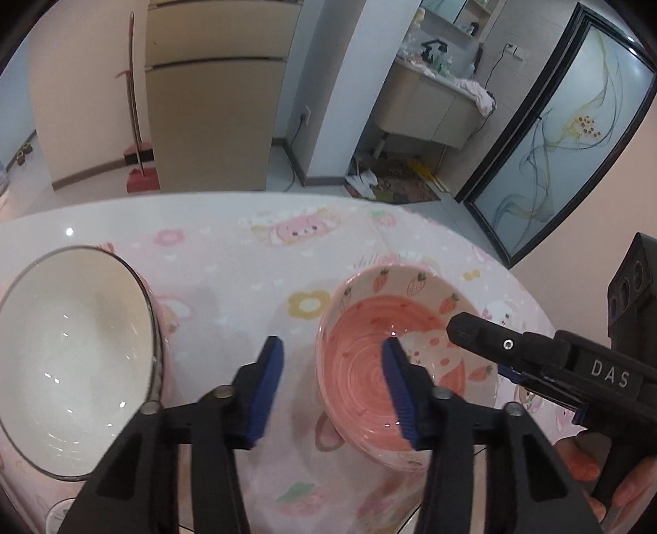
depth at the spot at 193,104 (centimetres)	70.2
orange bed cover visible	false
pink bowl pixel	359,367
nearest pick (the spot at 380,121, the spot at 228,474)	spot at 228,474
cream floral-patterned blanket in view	false
